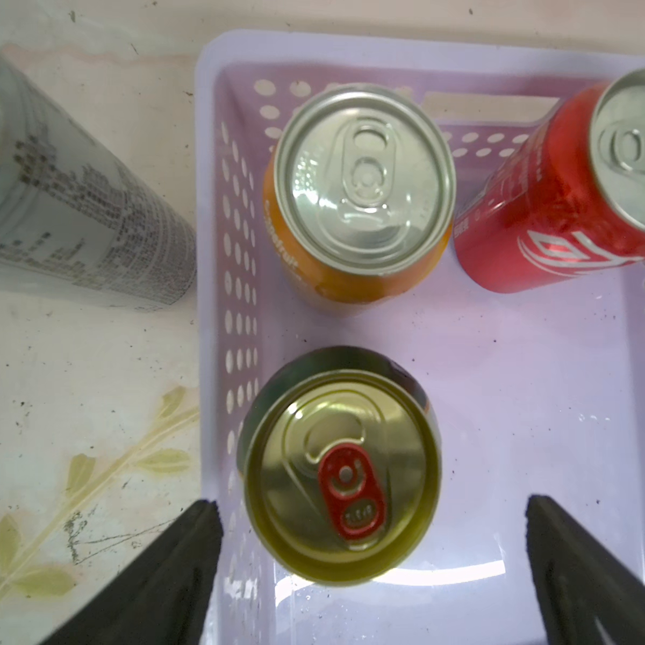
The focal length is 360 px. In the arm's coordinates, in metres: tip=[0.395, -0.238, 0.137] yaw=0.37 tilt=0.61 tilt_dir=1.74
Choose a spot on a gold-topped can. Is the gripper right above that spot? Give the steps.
Gold-topped can: at (343, 464)
Where the gripper would land: (369, 510)
Gap right in the picture ≈ -0.007 m
Gap up in the picture ≈ 0.011 m
Picture right, in the arm's axes = (cos(yaw), sin(yaw)) = (cos(0.37), sin(0.37)) = (0.932, 0.362)
Picture up, in the arm's axes = (-sin(yaw), cos(yaw)) = (-0.362, 0.932)
Move = gap right × picture right + gap up × picture up = -0.007 × (0.932, 0.362) + 0.011 × (-0.362, 0.932) = (-0.011, 0.008) m
Target = tip + move = (0.395, -0.238) + (-0.011, 0.008) = (0.384, -0.230) m
Distance to move = √((-0.011)² + 0.008²) = 0.014 m
Lined up (within 0.02 m)? 0.014 < 0.02, so yes
